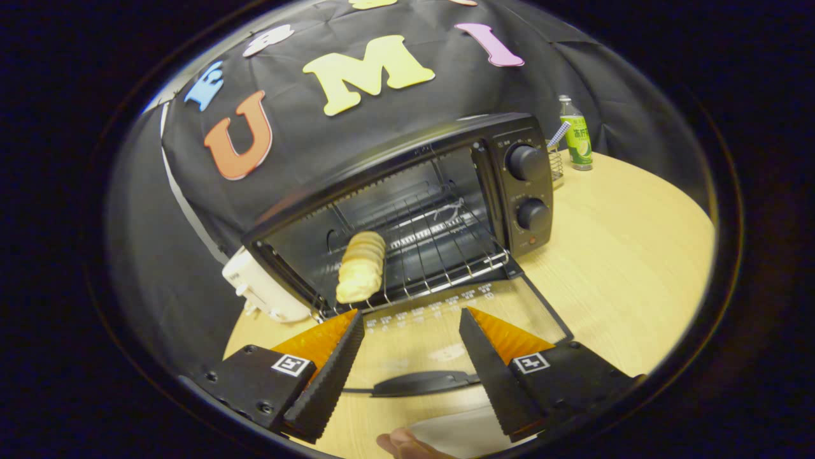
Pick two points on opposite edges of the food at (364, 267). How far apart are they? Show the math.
Physical span ≈ 4.3 cm
Edge pixels: (340, 265), (383, 270)
Span in the image = √((383 - 340)² + (270 - 265)²) = 43 px
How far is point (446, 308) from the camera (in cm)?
22.4
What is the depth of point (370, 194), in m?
0.376
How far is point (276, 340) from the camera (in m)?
0.264
